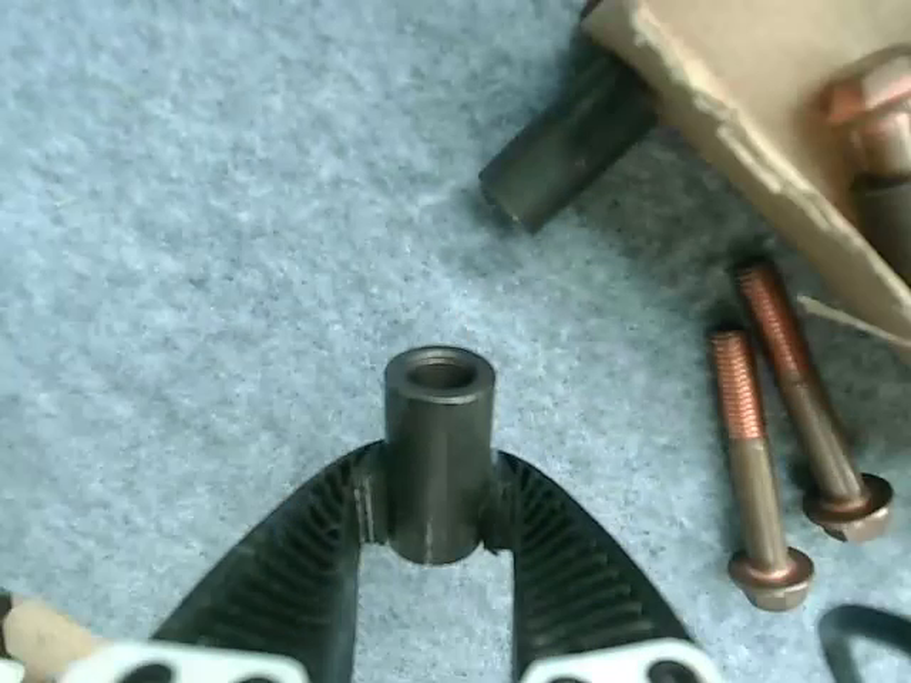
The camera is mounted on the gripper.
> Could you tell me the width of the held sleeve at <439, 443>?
about 2.4cm
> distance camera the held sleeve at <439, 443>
about 10.5cm
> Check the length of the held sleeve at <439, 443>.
about 3.9cm
